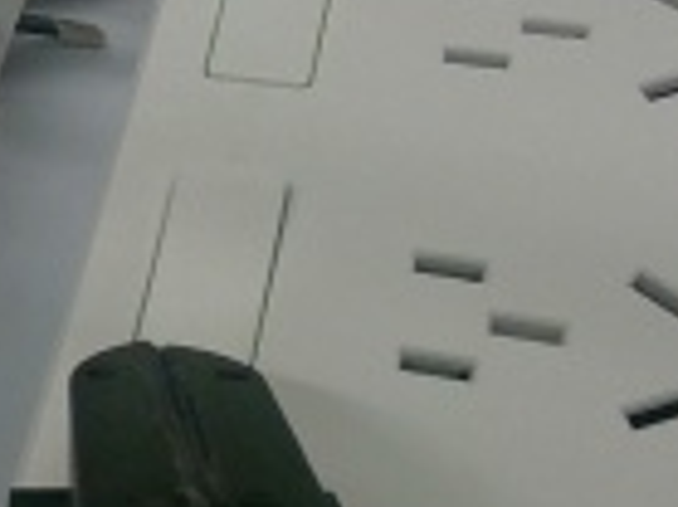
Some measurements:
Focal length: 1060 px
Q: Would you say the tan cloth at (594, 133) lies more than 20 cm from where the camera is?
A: I don't see the tan cloth anywhere in the frame.
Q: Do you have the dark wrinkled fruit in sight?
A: no
Q: How far off is the power strip at (553, 158) from whoever took this picture?
A: 13.9 cm, roughly.
